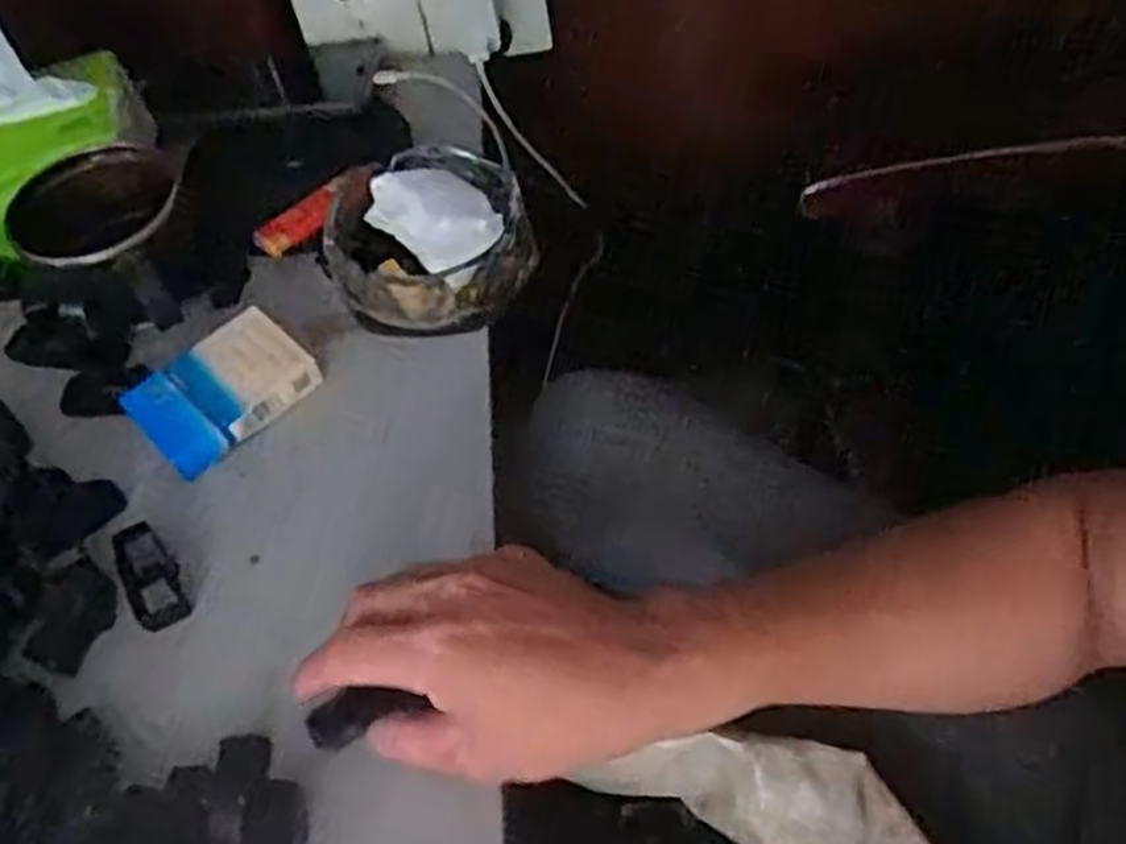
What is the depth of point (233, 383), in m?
0.53
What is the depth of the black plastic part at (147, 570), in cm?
48.4
